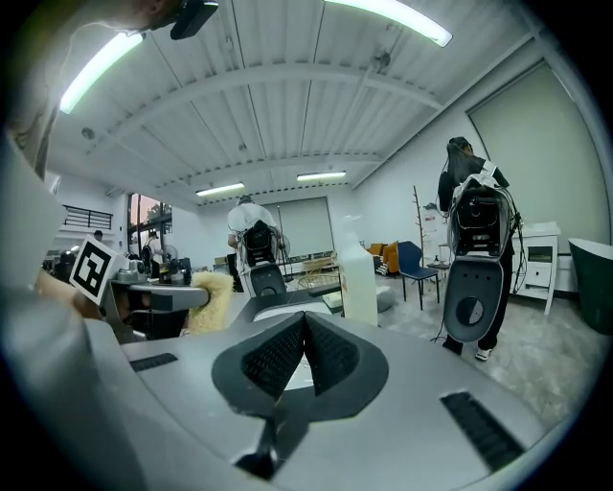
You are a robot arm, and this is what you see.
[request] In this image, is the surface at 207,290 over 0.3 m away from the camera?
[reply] Nope.
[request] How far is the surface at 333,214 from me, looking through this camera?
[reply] About 4.81 m.
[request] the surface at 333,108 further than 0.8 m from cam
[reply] Yep.
